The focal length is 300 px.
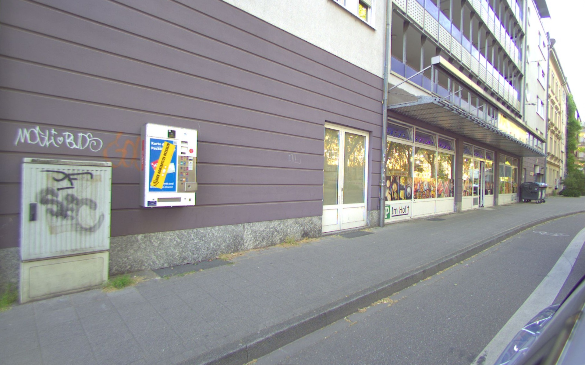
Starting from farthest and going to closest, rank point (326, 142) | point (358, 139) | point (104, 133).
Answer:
1. point (358, 139)
2. point (326, 142)
3. point (104, 133)

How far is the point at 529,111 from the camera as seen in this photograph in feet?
73.9

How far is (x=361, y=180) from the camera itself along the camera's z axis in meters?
7.82

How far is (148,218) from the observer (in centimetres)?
406

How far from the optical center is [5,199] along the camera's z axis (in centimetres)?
309

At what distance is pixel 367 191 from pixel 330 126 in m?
2.17

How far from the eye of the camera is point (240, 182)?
5.08m

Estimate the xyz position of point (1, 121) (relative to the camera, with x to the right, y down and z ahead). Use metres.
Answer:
(-2.91, -0.56, 3.07)

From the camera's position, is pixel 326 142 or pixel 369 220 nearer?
pixel 326 142

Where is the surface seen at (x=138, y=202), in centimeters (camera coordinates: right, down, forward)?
(-197, 30, 395)

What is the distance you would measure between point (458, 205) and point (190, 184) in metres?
12.0

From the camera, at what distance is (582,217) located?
43.8 feet

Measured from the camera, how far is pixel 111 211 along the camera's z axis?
12.3 feet

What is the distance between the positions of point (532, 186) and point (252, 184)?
2302cm

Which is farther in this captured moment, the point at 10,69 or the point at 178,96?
the point at 178,96

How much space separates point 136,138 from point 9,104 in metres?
1.23

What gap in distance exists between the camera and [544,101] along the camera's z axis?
27385mm

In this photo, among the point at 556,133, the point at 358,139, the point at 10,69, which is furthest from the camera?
the point at 556,133

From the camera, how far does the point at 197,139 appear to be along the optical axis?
452 centimetres

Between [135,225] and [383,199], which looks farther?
[383,199]

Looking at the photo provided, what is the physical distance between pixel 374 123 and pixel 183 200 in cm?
550

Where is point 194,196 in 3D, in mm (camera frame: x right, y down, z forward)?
(-1401, 258, 4518)

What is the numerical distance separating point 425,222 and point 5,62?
9.54 metres
